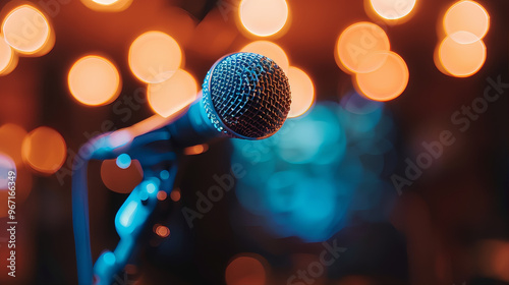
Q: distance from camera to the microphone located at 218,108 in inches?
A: Roughly 9.6in
